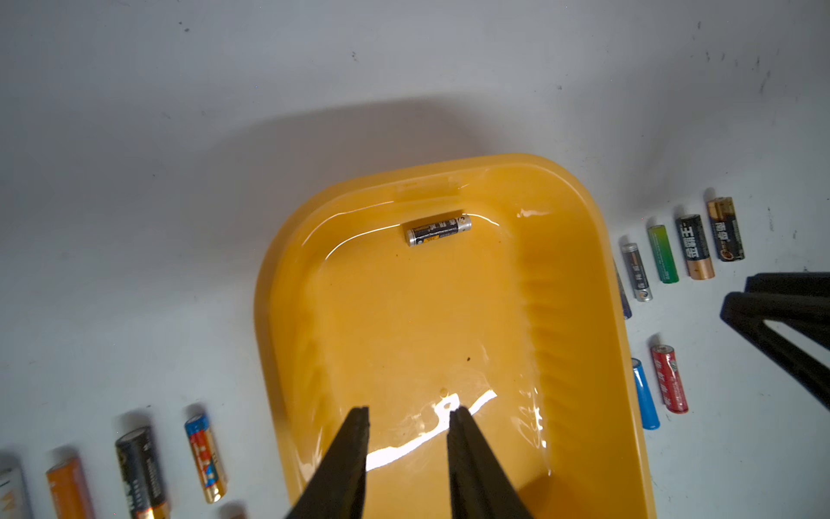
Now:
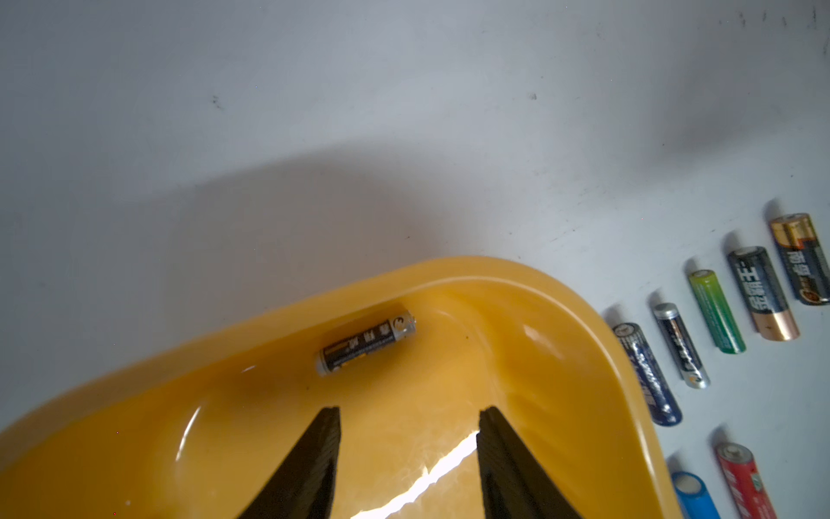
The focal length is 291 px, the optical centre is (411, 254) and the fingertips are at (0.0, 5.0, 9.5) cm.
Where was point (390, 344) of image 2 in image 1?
[454, 234]
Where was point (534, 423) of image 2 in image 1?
[538, 296]
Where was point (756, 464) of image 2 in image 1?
[675, 354]
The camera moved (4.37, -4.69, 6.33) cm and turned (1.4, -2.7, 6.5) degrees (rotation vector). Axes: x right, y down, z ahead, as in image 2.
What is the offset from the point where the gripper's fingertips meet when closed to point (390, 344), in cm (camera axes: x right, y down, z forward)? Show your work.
In image 1: (454, 234)
Lens distortion: small
Corrected for the turn = (454, 234) rotated by (-1.4, 2.7, -6.5) degrees = (466, 235)
Disparity in y = 235 - 344 = -109 px
Pixels from centre = 235 - 254 = -19 px
Depth = (focal length · move down - pixels from centre · move ahead) / disparity = (291 · (-4.69) - (-19) · 6.33) / (-109) = (-1364.79 - (-120.27)) / (-109) = -1244.52 / (-109) = 11.4 cm
Right of the camera ≈ -0.8 cm
Down from the camera ≈ 3.3 cm
From the fingertips = (right, down, depth) - fingertips = (-0.8, 3.3, 11.4) - (0.0, 5.0, 9.5) = (-0.8, -1.7, 1.9) cm
Between the fingers? no
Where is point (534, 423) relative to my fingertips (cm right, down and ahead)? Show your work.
In image 1: (538, 296)
Lens distortion: small
Corrected for the turn = (538, 296) rotated by (-1.4, 2.7, -6.5) degrees = (560, 288)
Disparity in y = 288 - 423 = -135 px
Pixels from centre = 288 - 254 = 34 px
Depth = (focal length · move down - pixels from centre · move ahead) / disparity = (291 · (-4.69) - 34 · 6.33) / (-135) = (-1364.79 - 215.22) / (-135) = -1580.01 / (-135) = 11.7 cm
Right of the camera ≈ 4.9 cm
Down from the camera ≈ 6.4 cm
From the fingertips = (right, down, depth) - fingertips = (4.9, 6.4, 11.7) - (0.0, 5.0, 9.5) = (4.9, 1.4, 2.2) cm
Between the fingers? no
